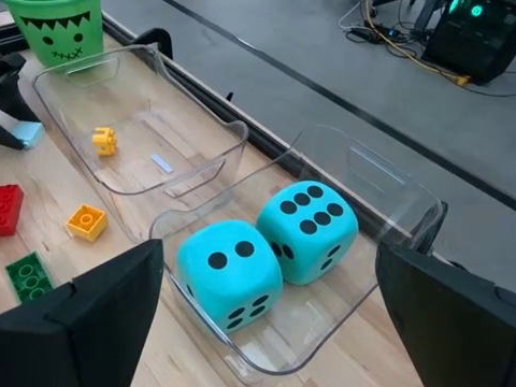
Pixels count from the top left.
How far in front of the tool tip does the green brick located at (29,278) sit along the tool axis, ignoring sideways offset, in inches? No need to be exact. Around 8in to go.
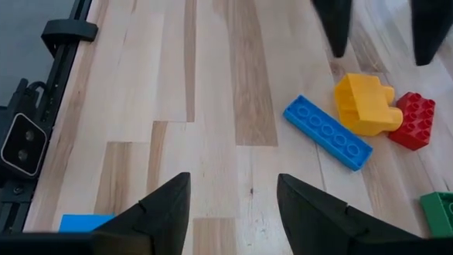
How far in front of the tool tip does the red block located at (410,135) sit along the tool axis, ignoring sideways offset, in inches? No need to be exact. Around 6in to go.
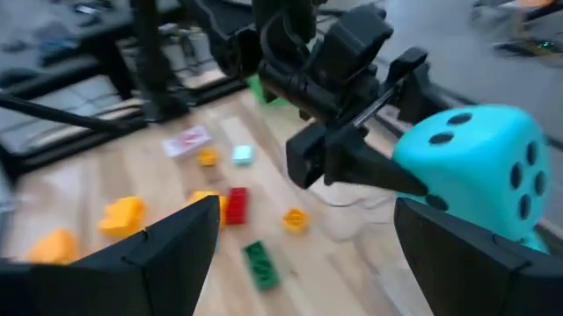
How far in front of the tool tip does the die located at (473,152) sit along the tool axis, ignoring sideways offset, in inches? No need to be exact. Around 3in to go.
